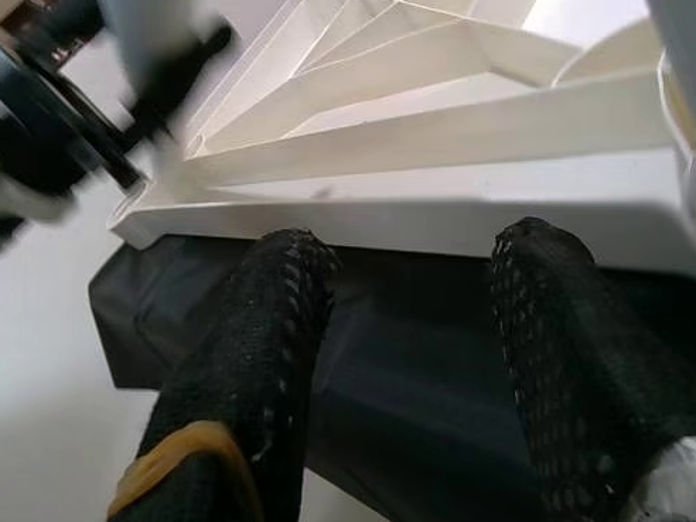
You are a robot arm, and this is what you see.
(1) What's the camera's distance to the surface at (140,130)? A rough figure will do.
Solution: 9 inches
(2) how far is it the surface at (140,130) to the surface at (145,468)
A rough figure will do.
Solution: 8 inches
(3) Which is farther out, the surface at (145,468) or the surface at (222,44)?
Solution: the surface at (222,44)
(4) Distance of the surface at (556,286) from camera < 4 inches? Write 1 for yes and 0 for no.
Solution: 1
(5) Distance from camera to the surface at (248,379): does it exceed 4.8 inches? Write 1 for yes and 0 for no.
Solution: 0
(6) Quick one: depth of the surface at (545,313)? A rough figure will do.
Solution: 3 inches
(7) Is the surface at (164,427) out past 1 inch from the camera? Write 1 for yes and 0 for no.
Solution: 1
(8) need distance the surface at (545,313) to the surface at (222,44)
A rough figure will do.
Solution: 8 inches
